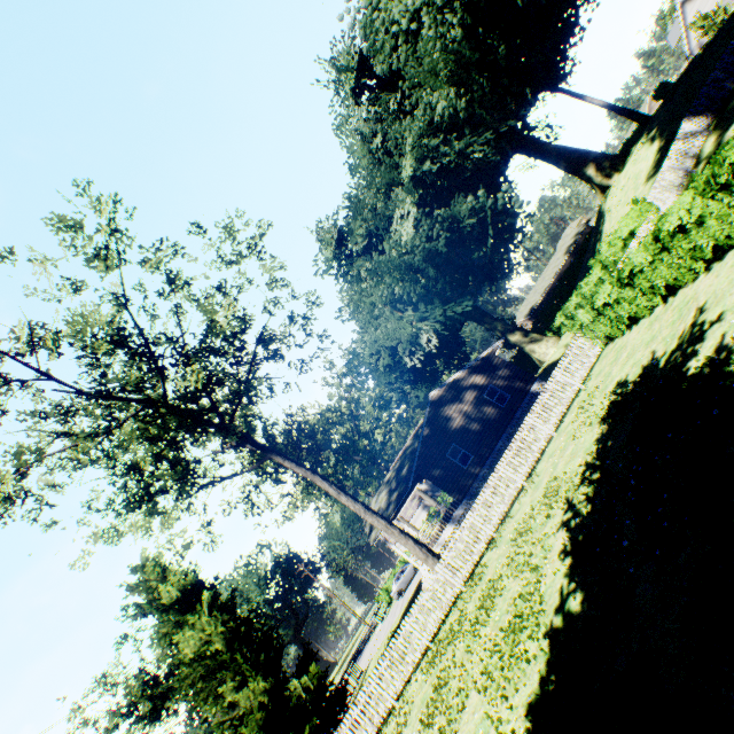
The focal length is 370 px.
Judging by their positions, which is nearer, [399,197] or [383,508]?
[383,508]

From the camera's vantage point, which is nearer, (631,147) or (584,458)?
(584,458)

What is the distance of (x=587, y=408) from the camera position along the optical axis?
13.6 metres

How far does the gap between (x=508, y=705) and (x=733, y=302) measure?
931 cm

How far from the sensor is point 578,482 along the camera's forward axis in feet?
32.6

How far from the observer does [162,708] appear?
38281 millimetres

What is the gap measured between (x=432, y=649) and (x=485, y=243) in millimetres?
27464

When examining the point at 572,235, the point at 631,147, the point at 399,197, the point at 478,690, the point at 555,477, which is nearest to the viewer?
the point at 478,690

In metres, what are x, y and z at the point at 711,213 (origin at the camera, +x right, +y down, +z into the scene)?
(8.50, -3.77, 9.05)

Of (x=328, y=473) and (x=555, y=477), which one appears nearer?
(x=555, y=477)

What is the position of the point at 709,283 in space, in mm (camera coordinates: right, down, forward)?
(9015, -2190, 9664)

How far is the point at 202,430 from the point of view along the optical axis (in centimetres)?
1980

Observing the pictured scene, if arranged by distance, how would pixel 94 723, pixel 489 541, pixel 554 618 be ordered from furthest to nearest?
pixel 94 723 → pixel 489 541 → pixel 554 618

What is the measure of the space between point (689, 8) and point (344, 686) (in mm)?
74176

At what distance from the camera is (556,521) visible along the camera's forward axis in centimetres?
995

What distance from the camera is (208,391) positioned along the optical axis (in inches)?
679

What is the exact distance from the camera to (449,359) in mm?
40344

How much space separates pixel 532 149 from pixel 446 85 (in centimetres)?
1404

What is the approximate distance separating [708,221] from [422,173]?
77.7 ft

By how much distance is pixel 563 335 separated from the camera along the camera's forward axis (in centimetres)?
3381

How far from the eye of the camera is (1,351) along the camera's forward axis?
43.3 ft

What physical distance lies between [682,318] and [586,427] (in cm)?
428

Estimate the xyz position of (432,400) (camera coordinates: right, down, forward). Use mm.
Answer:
(4804, 2465, 26734)
